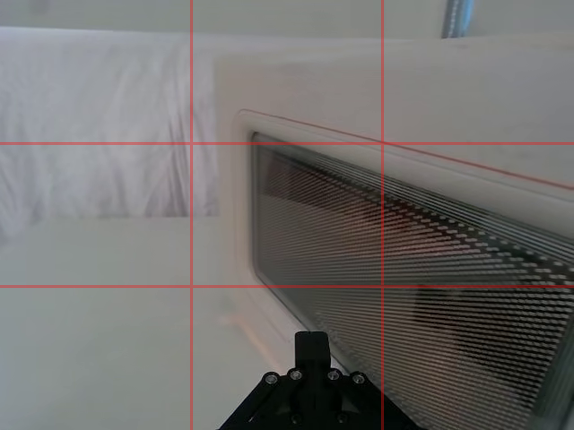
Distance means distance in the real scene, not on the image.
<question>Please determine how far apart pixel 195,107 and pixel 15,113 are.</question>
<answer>30 cm</answer>
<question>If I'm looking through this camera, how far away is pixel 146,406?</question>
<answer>28 cm</answer>
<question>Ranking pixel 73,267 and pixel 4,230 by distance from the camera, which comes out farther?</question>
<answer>pixel 4,230</answer>
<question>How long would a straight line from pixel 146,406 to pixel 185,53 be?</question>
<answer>54 cm</answer>
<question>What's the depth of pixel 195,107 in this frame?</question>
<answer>63 cm</answer>
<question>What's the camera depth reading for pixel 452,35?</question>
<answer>87 cm</answer>
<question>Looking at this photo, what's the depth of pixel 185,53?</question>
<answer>60 cm</answer>
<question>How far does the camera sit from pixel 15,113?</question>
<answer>60 cm</answer>
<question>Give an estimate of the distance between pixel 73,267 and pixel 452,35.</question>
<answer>95 cm</answer>
